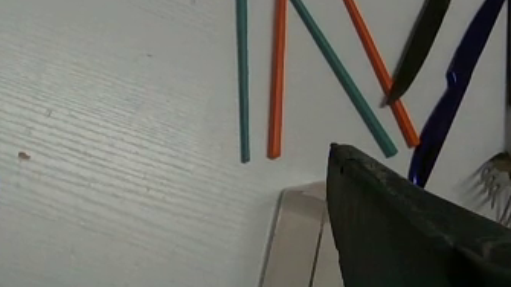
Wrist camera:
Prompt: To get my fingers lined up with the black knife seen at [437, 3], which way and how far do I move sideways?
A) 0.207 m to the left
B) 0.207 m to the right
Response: B

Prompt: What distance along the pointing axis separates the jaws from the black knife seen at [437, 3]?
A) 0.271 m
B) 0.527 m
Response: A

